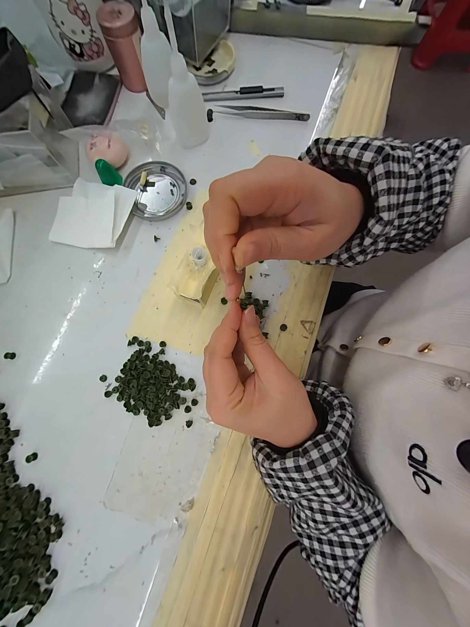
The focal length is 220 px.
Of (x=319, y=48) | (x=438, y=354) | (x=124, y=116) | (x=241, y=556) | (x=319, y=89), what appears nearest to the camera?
(x=438, y=354)

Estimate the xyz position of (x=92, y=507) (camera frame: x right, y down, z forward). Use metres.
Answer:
(-0.139, 0.189, 0.213)

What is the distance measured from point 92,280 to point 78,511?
0.777 feet

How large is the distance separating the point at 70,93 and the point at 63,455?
46.6cm

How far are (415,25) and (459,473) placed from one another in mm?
529

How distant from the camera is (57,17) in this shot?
10.41 inches

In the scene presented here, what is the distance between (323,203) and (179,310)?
0.583ft

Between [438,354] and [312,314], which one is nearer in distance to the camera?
[438,354]

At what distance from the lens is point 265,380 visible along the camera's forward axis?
0.163m

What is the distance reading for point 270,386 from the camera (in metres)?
0.161

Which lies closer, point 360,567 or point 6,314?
point 360,567

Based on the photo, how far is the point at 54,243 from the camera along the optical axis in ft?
0.875

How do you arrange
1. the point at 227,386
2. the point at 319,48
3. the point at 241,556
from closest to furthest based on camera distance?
the point at 227,386 → the point at 241,556 → the point at 319,48

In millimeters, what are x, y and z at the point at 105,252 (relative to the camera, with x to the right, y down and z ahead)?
(-156, -74, 264)

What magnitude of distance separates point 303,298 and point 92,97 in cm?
39.8

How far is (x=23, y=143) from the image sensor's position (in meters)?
0.227

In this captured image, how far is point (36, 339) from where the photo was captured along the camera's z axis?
0.808 feet

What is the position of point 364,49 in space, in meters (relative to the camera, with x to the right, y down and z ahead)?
(0.191, -0.389, 0.322)

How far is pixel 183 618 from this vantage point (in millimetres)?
190

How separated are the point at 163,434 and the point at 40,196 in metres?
0.330

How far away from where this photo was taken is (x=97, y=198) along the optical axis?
0.862ft

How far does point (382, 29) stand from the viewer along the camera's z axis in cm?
30.7
